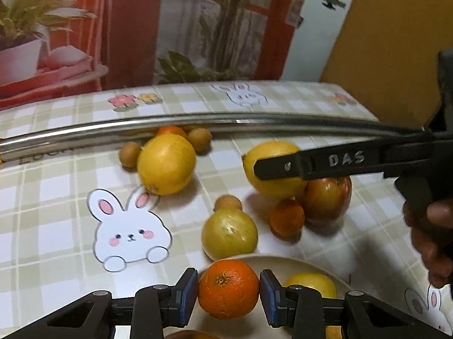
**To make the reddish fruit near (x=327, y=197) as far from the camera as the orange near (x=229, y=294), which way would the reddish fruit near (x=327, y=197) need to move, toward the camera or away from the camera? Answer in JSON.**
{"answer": "toward the camera"}

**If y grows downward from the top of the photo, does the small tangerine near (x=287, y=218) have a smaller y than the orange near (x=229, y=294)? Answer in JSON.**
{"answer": "yes"}

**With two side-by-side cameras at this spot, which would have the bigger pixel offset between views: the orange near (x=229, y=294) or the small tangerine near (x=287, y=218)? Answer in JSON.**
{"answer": "the orange"}

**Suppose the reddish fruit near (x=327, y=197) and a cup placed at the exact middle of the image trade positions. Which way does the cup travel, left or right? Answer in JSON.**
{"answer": "right"}

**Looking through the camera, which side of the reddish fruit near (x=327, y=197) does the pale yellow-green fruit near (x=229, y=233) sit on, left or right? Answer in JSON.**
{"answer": "left"}

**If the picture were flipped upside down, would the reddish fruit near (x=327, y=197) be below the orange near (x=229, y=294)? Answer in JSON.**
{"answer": "yes"}

